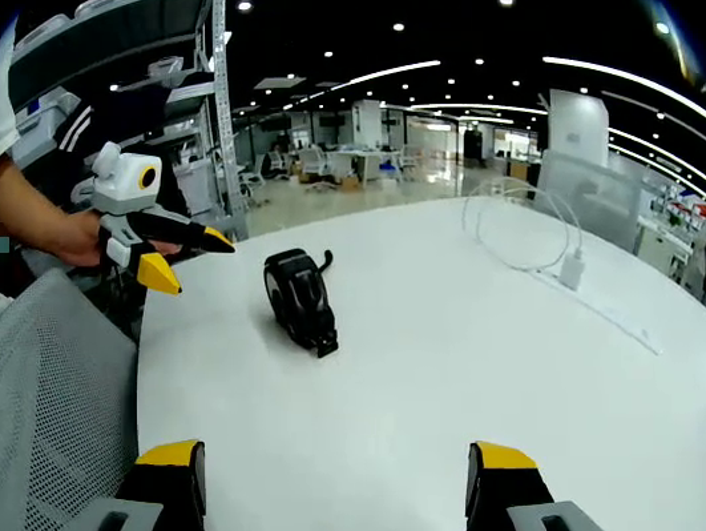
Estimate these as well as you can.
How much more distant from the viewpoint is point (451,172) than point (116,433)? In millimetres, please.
4908 mm
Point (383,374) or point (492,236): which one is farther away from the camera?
point (492,236)
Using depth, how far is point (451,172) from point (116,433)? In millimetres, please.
5718 mm
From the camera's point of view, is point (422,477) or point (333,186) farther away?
point (333,186)
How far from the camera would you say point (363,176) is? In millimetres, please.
4810 mm
